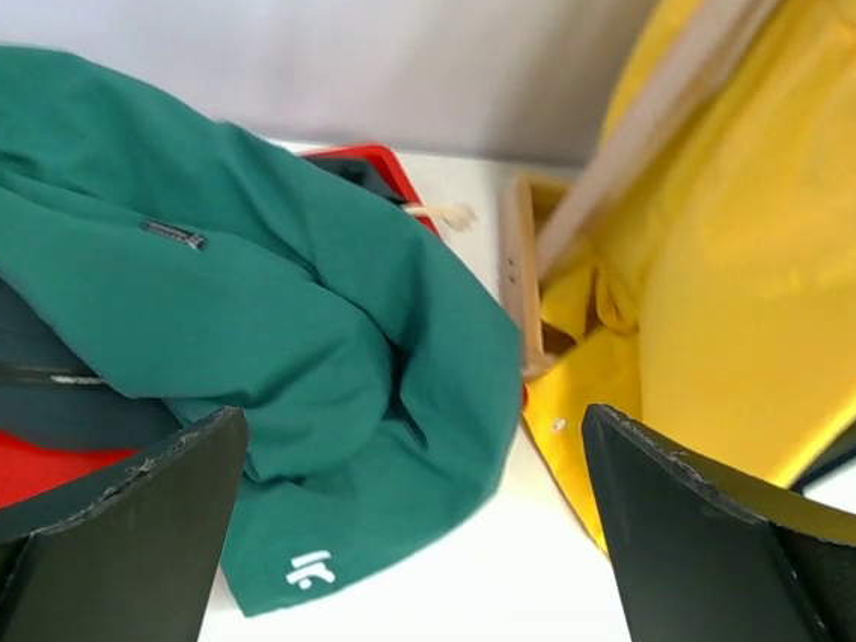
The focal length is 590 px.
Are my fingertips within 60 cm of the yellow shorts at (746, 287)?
yes
